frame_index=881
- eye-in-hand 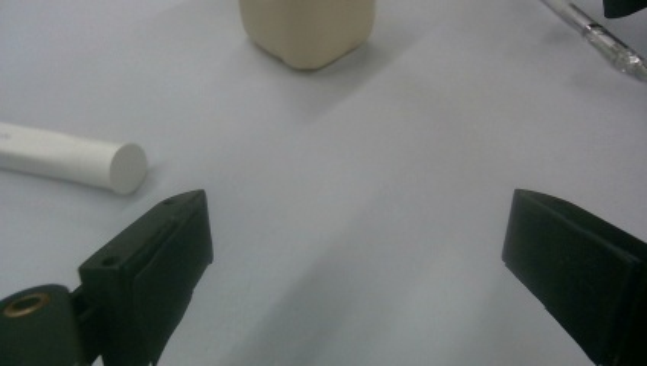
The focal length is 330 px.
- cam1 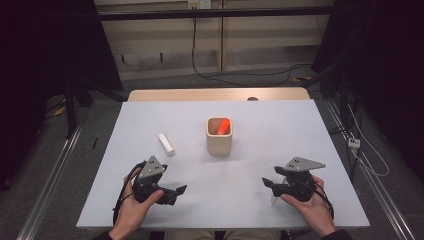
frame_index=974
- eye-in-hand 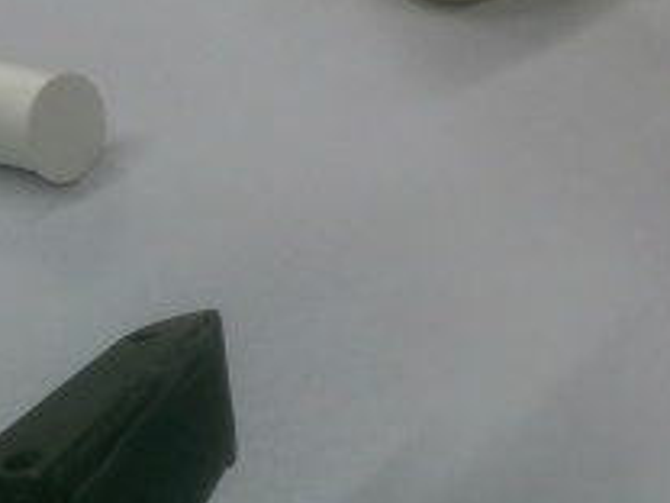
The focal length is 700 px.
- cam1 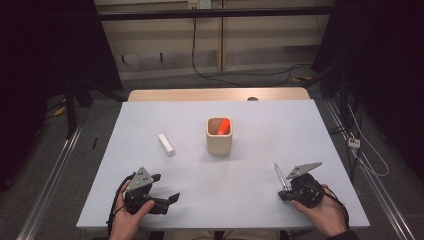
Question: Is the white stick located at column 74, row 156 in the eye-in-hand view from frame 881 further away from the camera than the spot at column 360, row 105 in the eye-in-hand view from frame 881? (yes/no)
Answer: No.

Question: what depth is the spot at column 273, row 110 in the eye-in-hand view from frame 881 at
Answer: Around 21.4 cm.

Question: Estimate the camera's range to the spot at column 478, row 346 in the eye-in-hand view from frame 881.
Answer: Around 13.7 cm.

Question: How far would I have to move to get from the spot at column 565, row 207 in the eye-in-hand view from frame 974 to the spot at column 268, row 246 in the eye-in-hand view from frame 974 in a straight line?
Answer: Around 7.7 cm.

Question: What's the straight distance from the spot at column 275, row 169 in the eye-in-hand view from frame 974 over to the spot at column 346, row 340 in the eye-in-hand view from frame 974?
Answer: Around 5.9 cm.

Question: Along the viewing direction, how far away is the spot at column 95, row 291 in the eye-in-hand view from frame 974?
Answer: Around 16.6 cm.

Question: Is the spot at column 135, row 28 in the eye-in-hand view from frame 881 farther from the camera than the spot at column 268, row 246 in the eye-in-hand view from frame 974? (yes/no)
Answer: Yes.

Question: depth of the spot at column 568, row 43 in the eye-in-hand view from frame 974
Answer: Around 23.1 cm.

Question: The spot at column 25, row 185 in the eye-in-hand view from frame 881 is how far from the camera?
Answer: Around 17.5 cm.

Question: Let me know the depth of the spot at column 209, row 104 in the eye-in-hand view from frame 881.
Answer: Around 21.6 cm.

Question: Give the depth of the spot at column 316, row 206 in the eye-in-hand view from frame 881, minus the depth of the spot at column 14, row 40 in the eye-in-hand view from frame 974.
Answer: -6.1 cm.

